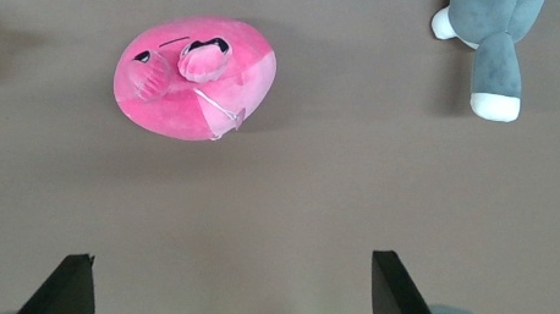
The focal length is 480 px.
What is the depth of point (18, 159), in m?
0.667
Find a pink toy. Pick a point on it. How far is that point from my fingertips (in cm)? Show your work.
Where the fingertips would meet: at (233, 260), depth ≈ 16.4 cm
Pink toy: at (192, 75), depth ≈ 44.7 cm
Ahead = object depth - fingertip depth = 44.7 - 16.4 = 28.3 cm
Right of the fingertips ≈ -5.7 cm
Down from the fingertips ≈ -7.3 cm
Distance = √(ahead² + right² + down²) = √(28.3² + (-5.7)² + (-7.3)²) = 29.8 cm
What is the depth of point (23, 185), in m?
0.675
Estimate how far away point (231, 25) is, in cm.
53.8
